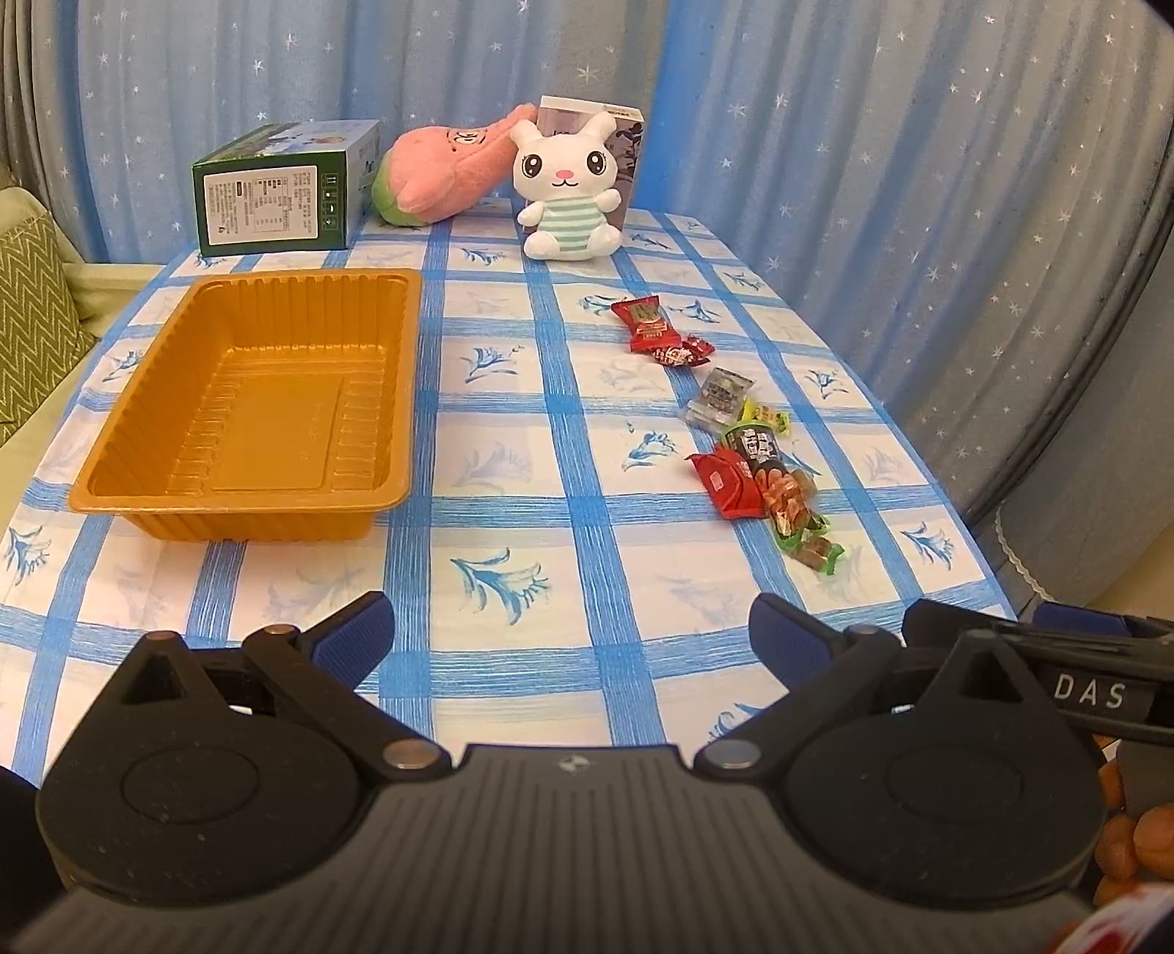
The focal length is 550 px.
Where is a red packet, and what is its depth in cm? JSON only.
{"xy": [723, 472], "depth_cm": 39.0}
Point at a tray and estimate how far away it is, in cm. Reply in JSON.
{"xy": [263, 419], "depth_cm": 37.9}
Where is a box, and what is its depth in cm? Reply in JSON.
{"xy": [291, 187], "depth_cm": 52.4}
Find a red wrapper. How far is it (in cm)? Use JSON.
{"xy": [646, 319], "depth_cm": 51.6}
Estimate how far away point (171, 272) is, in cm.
51.5
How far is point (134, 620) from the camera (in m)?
0.240
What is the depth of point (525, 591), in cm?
31.7
